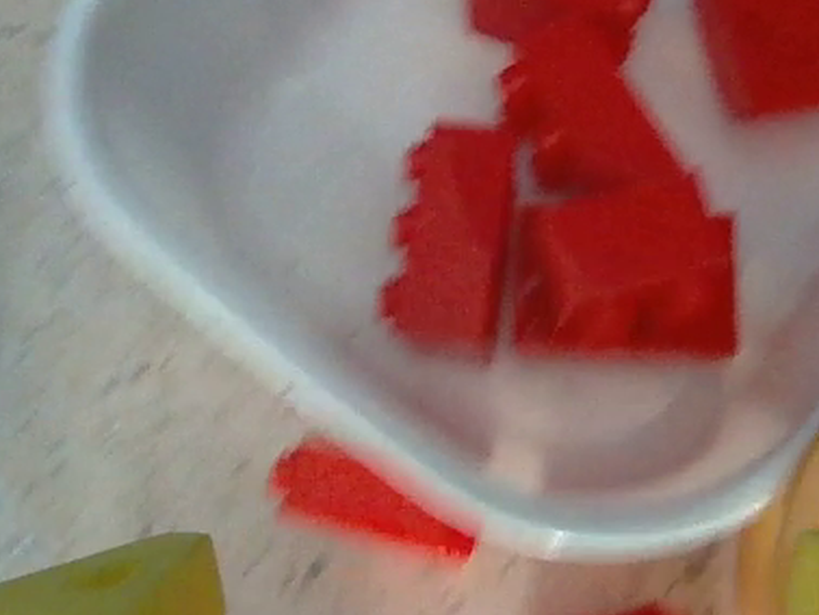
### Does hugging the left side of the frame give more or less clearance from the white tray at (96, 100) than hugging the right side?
less

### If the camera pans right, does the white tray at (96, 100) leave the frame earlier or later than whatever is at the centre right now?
earlier

